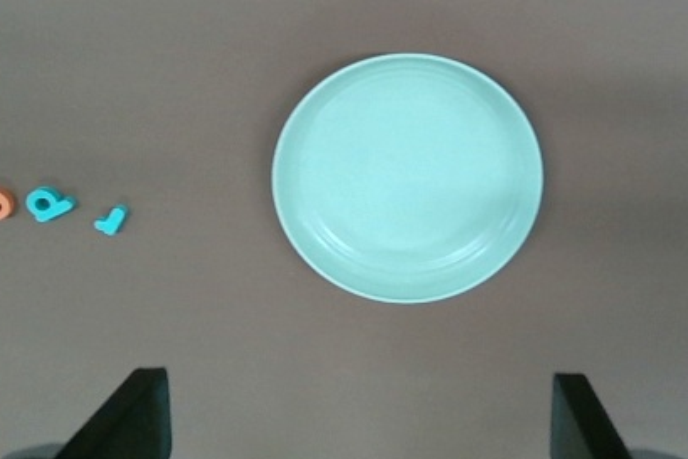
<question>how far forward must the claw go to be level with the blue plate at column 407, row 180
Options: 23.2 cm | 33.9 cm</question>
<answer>33.9 cm</answer>
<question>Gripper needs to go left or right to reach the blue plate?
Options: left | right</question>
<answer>right</answer>
